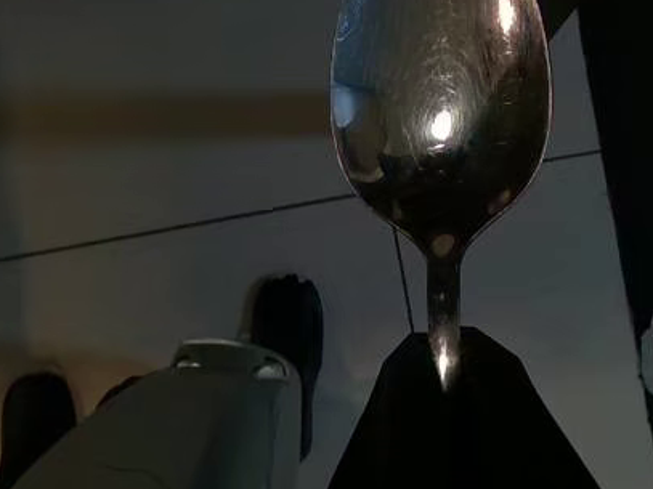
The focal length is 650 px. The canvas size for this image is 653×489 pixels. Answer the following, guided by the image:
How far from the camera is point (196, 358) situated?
0.36m

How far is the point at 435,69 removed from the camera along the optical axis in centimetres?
10.7

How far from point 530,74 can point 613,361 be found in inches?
23.31

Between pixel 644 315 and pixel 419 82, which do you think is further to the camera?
pixel 644 315

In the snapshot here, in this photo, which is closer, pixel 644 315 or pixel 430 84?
pixel 430 84

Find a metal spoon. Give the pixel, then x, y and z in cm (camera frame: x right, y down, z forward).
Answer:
(438, 76), at (1.9, -2.7, 10.7)

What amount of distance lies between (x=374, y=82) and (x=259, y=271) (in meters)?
0.56

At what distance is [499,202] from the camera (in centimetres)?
10.9

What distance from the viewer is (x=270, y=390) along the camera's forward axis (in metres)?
0.29

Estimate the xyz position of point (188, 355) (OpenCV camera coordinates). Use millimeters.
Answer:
(-74, 61, 362)

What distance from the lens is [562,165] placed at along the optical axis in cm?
63.9

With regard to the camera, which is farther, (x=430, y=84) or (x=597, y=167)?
(x=597, y=167)

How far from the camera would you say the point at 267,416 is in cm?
26.4

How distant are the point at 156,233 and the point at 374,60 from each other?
0.59 metres

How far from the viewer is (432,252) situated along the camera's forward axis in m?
0.11

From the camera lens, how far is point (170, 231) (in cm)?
67.3

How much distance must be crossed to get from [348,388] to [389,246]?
0.488ft

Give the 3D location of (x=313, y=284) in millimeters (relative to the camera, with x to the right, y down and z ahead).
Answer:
(-11, 41, 660)
